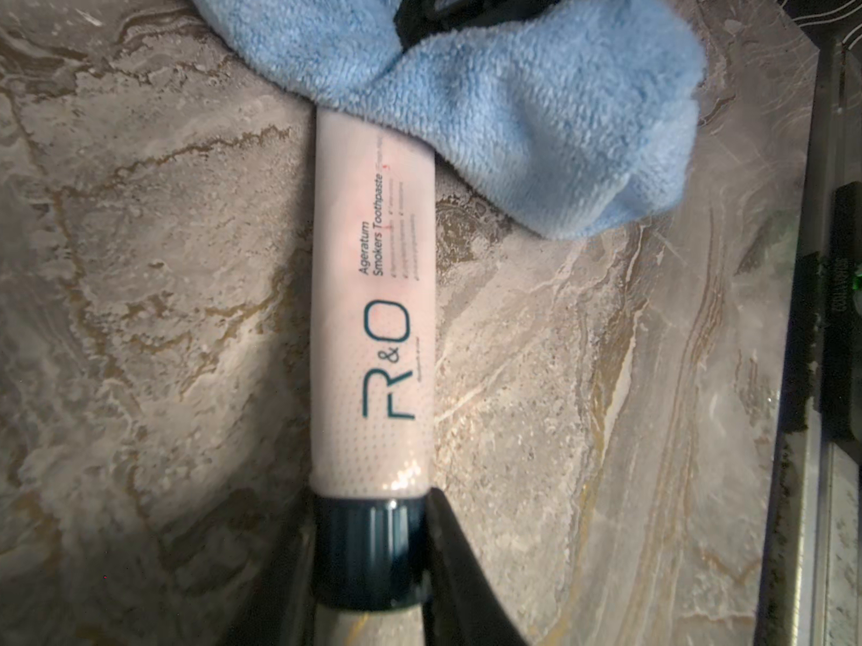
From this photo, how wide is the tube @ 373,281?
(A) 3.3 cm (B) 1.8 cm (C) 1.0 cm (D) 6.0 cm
A
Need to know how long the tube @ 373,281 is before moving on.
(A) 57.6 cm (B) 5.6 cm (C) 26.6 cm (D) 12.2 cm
D
